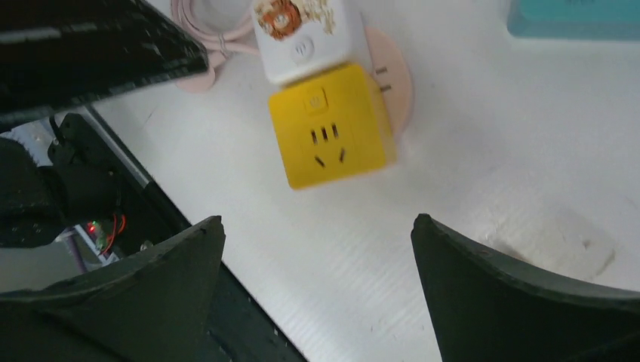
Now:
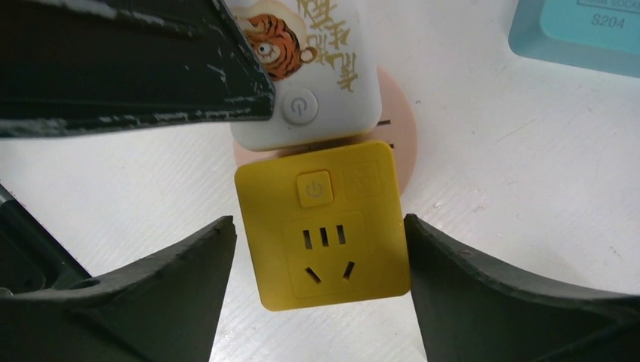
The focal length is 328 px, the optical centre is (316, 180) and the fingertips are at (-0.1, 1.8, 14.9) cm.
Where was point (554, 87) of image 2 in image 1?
[553, 59]
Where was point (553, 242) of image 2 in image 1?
[564, 196]
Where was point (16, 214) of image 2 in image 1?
[155, 191]
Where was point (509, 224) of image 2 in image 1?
[520, 181]
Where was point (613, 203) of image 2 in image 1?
[624, 157]
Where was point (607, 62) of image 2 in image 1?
[594, 32]
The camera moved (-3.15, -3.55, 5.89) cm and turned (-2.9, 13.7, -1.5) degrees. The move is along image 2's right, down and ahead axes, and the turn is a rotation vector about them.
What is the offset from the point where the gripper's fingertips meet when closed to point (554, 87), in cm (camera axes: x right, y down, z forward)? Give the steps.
Same point in image 1: (553, 59)
Lens distortion: small
Without the rotation = (553, 59) rotated by (2.9, -13.7, 1.5) degrees = (455, 61)
Shift in x = 455 − 554 = -99 px
Pixels from centre = 455 − 316 = 139 px
Depth = (focal length × move right − pixels from centre × move ahead) ÷ shift = (328 × (-3.15) − 139 × 5.89) ÷ (-99) = (-1033.2 − 818.71) ÷ (-99) = -1851.91 ÷ (-99) = 18.7 cm
Right of the camera ≈ 13.7 cm
Down from the camera ≈ -5.4 cm
From the fingertips = (right, down, depth) − fingertips = (13.7, -5.4, 18.7) − (-0.1, 1.8, 14.9) = (13.8, -7.2, 3.8) cm
Between the fingers? no
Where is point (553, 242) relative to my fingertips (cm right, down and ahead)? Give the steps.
Same point in image 1: (564, 196)
Lens distortion: small
Without the rotation = (564, 196) rotated by (2.9, -13.7, 1.5) degrees = (457, 183)
Shift in x = 457 − 553 = -96 px
Pixels from centre = 457 − 316 = 141 px
Depth = (focal length × move right − pixels from centre × move ahead) ÷ shift = (328 × (-3.15) − 141 × 5.89) ÷ (-96) = (-1033.2 − 830.49) ÷ (-96) = -1863.69 ÷ (-96) = 19.4 cm
Right of the camera ≈ 14.3 cm
Down from the camera ≈ 3.8 cm
From the fingertips = (right, down, depth) − fingertips = (14.3, 3.8, 19.4) − (-0.1, 1.8, 14.9) = (14.4, 2.0, 4.5) cm
Between the fingers? no
